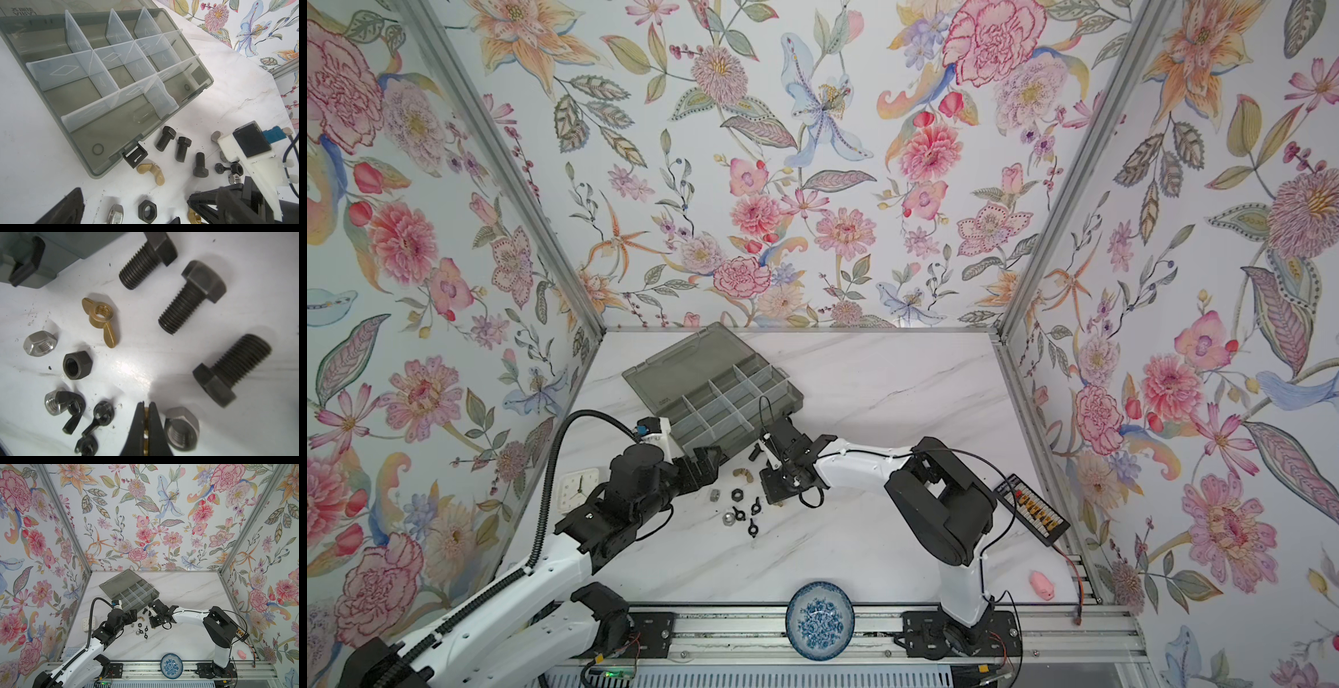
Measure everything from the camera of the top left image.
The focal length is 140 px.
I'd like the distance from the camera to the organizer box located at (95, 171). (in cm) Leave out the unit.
14.5
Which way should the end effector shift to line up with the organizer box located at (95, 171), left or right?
left
